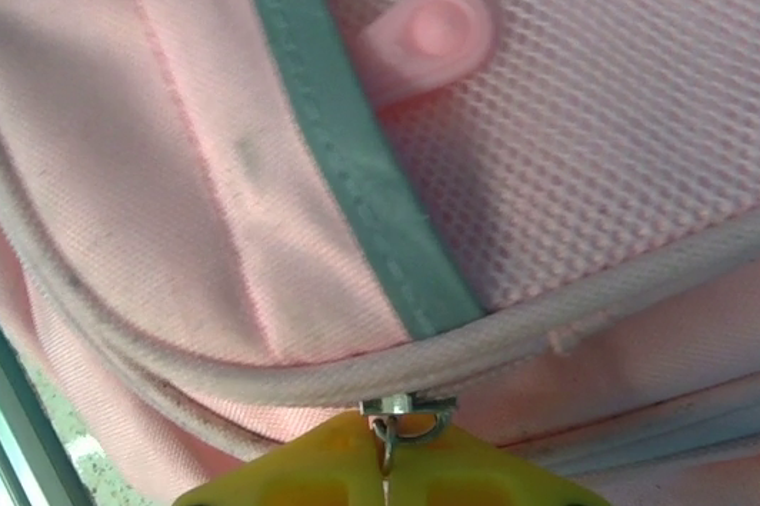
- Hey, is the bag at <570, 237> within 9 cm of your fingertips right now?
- yes
